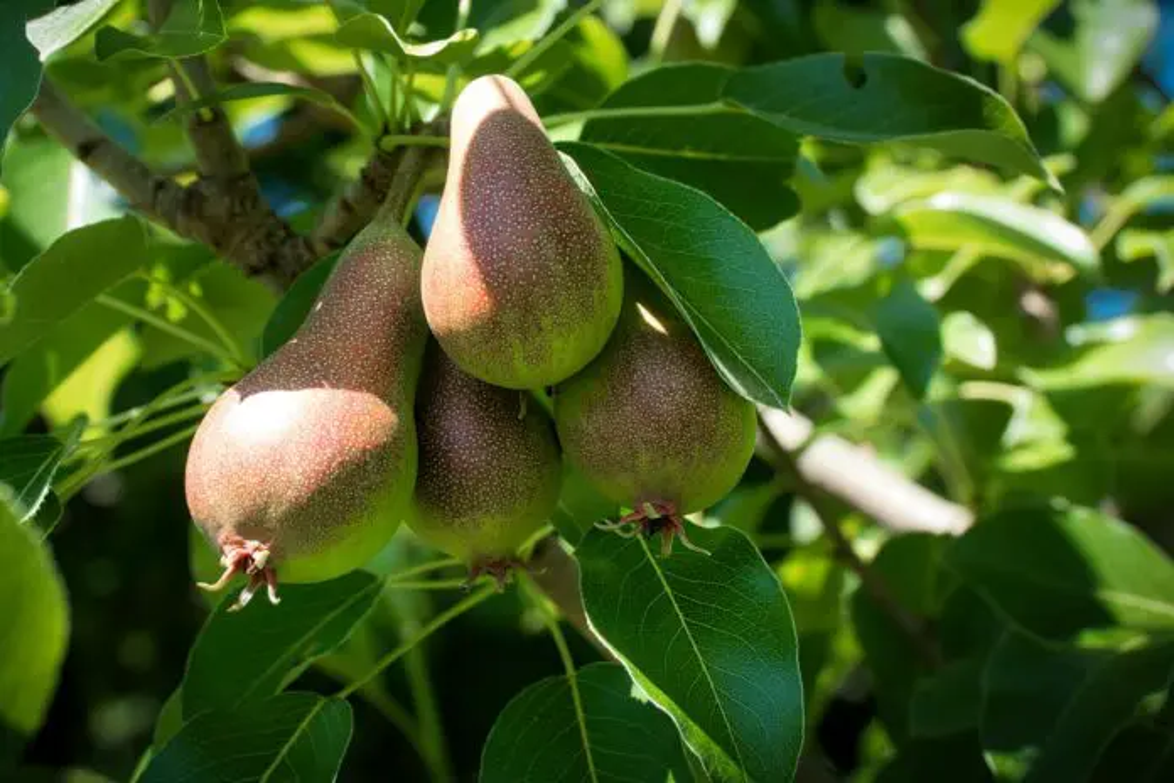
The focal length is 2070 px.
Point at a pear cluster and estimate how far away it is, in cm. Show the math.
Pixel: (469, 385)
Endpoints: (191, 512), (662, 294)
Size in pixels = √((662 - 191)² + (512 - 294)²) = 519 px
True size ≈ 11.0 cm
Distance = focal length · true size / size in pixels = 2070 · 11.0 / 519 = 43.9 cm
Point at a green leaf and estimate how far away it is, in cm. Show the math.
Pixel: (889, 107)
Endpoints: (734, 76), (1055, 178)
Size in pixels = √((1055 - 734)² + (178 - 76)²) = 337 px
True size ≈ 8.3 cm
Distance = focal length · true size / size in pixels = 2070 · 8.3 / 337 = 51.0 cm
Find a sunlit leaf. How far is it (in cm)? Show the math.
Pixel: (704, 272)
Endpoints: (582, 144), (791, 380)
Size in pixels = √((791 - 582)² + (380 - 144)²) = 315 px
True size ≈ 6.9 cm
Distance = focal length · true size / size in pixels = 2070 · 6.9 / 315 = 45.3 cm
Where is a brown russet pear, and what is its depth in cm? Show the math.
Pixel: (321, 429)
Endpoints: (240, 604), (405, 233)
Size in pixels = √((405 - 240)² + (604 - 233)²) = 406 px
True size ≈ 8.4 cm
Distance = focal length · true size / size in pixels = 2070 · 8.4 / 406 = 42.8 cm
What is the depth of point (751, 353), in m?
0.44
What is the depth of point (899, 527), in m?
0.71
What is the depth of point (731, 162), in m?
0.56
